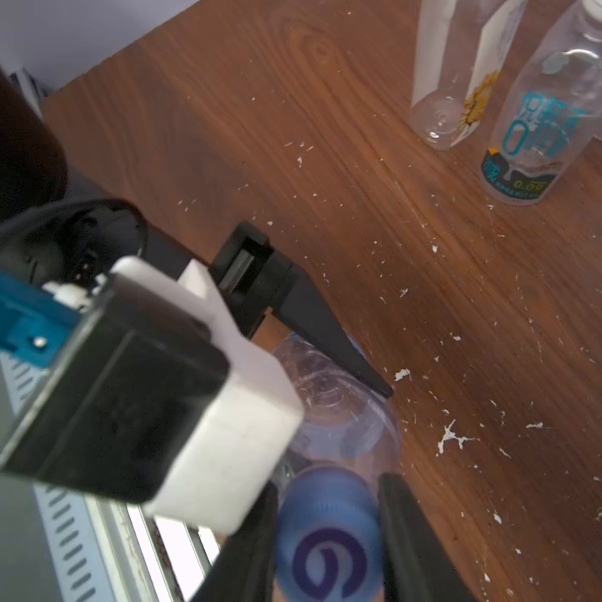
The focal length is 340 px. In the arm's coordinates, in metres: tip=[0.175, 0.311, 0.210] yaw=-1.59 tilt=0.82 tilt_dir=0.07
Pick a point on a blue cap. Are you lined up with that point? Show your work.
Blue cap: at (328, 545)
Going straight down, the gripper lands at: (315, 495)
Gap right in the image ~ 0.005 m
Gap up in the image ~ -0.006 m
Image right, in the arm's axes = (cos(yaw), sin(yaw)) = (cos(-1.59), sin(-1.59)) = (-0.019, -1.000)
Image up, in the arm's axes = (-sin(yaw), cos(yaw)) = (1.000, -0.019)
Move = gap right * image right + gap up * image up = 0.005 * (-0.019, -1.000) + (-0.006) * (1.000, -0.019) = (-0.006, -0.005) m
New position = tip + move = (0.175, 0.311) + (-0.006, -0.005) = (0.169, 0.306) m
Distance to move = sqrt((-0.006)**2 + (-0.005)**2) = 0.008 m
Lined up (within 0.02 m)? 0.008 < 0.02, so yes
